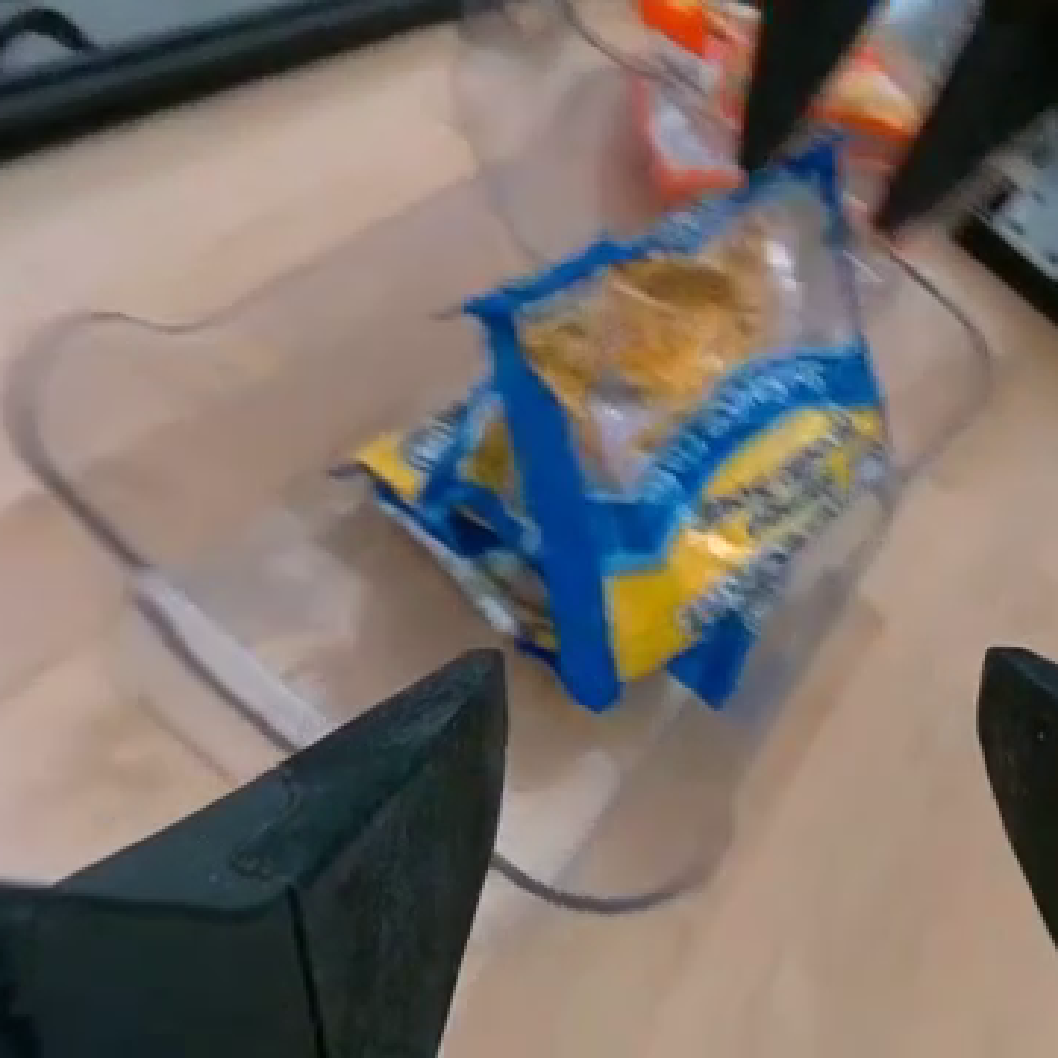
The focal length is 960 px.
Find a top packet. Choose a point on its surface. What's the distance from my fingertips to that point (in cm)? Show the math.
Where the fingertips would meet: at (751, 705), depth ≈ 11.0 cm
Top packet: at (686, 383), depth ≈ 25.8 cm
Ahead = object depth - fingertip depth = 25.8 - 11.0 = 14.8 cm
Right of the fingertips ≈ -0.4 cm
Down from the fingertips ≈ -6.1 cm
Total distance = sqrt(ahead^2 + right^2 + down^2) = sqrt(14.8^2 + (-0.4)^2 + (-6.1)^2) = 16.0 cm
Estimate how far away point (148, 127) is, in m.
0.361
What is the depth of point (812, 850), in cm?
31.5
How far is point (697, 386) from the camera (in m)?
0.259
